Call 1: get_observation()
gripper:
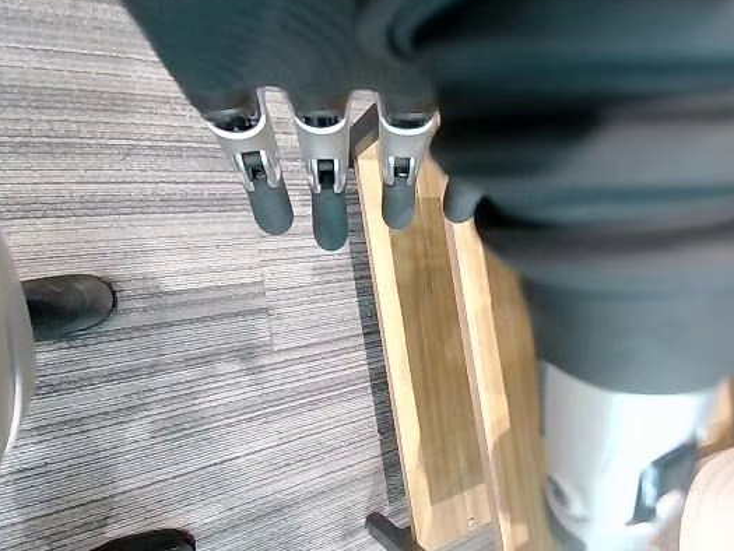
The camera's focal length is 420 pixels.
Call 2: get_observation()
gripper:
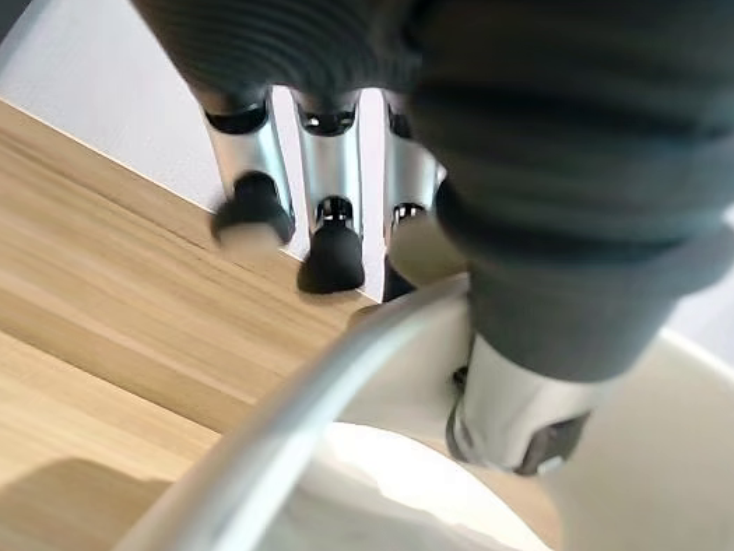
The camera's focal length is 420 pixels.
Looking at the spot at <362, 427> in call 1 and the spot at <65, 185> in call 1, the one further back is the spot at <362, 427> in call 1.
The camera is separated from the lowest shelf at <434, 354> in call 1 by 560 mm.
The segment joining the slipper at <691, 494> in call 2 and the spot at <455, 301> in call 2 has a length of 82 mm.
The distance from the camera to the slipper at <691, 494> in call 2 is 99 mm.
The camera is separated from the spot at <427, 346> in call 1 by 559 mm.
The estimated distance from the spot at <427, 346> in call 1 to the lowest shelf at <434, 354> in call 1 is 15 mm.
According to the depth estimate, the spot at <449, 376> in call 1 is 565 mm from the camera.
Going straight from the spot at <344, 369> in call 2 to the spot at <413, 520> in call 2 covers 82 mm.
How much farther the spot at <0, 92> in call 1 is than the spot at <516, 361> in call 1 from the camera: 79 mm.
